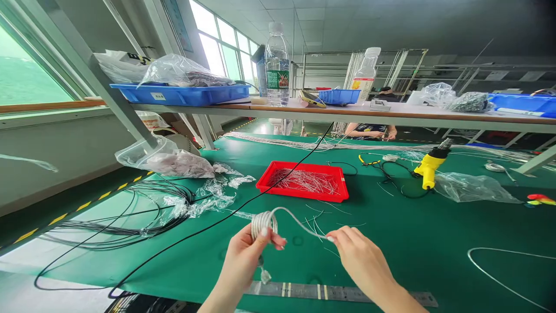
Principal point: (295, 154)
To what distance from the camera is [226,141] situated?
43.99 inches

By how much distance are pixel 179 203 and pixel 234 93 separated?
58.5 cm

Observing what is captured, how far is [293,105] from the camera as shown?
1.452 ft

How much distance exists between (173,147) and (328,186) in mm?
734

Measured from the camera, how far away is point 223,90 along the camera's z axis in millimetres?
455

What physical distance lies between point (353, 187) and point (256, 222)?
571mm

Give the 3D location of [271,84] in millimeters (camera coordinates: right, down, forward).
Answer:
(-64, -254, 380)

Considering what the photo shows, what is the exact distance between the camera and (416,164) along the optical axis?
90.0 cm

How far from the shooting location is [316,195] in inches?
22.87

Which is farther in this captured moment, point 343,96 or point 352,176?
point 352,176

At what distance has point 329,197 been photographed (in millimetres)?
577

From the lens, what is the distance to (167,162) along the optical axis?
0.603 metres

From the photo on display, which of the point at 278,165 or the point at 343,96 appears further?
the point at 278,165

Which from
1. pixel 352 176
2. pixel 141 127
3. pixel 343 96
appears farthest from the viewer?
pixel 352 176

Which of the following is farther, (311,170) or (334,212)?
(311,170)

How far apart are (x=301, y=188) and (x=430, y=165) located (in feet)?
2.231

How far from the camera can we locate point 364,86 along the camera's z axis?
1.476 ft

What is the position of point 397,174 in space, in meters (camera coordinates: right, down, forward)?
(0.566, 0.139, 0.770)

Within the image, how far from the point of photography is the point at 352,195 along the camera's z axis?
632 millimetres

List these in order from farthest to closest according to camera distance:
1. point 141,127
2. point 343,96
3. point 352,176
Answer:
point 352,176
point 141,127
point 343,96

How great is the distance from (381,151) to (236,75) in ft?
18.317

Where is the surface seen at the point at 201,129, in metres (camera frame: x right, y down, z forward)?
(-0.573, -0.207, 0.859)

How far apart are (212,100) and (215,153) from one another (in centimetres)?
65.3
